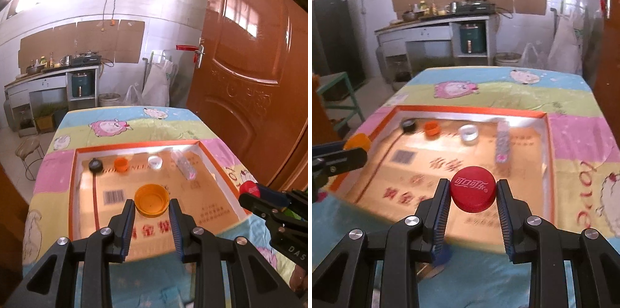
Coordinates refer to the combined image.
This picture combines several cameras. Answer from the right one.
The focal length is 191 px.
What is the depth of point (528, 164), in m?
0.27
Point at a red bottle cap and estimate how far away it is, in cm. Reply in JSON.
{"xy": [473, 193], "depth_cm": 11.3}
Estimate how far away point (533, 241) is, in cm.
6.9
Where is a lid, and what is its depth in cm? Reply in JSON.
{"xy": [551, 158], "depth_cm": 23.3}
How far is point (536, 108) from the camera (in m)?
0.38
